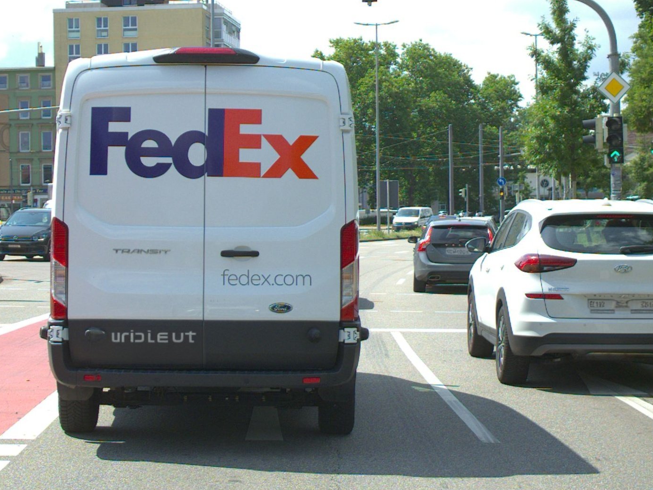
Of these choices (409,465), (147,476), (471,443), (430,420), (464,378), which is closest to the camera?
(147,476)

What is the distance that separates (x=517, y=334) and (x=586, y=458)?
382 centimetres

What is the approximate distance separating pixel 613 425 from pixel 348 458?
261 centimetres

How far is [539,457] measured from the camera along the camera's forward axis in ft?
33.8

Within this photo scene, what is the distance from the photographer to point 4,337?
19123 mm

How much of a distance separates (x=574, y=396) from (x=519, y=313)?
1.18 meters

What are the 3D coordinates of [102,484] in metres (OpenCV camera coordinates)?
(-1.27, 1.34, 9.14)

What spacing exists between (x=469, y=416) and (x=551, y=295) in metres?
1.65

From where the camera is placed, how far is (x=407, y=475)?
9.44 metres

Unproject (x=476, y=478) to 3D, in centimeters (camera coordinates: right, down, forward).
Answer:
(86, 134, 937)

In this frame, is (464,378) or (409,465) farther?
(464,378)

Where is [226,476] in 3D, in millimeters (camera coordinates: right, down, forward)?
(-575, 1321, 9338)

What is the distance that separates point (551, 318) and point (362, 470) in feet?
13.9

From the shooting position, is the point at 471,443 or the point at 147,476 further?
the point at 471,443

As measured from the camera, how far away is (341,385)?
9.78 m

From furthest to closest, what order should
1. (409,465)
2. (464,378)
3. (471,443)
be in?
1. (464,378)
2. (471,443)
3. (409,465)

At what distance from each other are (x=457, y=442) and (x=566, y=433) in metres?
0.96

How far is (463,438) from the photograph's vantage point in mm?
11039

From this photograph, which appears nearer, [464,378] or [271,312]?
[271,312]

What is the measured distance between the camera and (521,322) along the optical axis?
14.2 meters

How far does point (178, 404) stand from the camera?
35.5 feet

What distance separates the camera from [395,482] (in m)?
9.31

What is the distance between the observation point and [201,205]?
9.82m
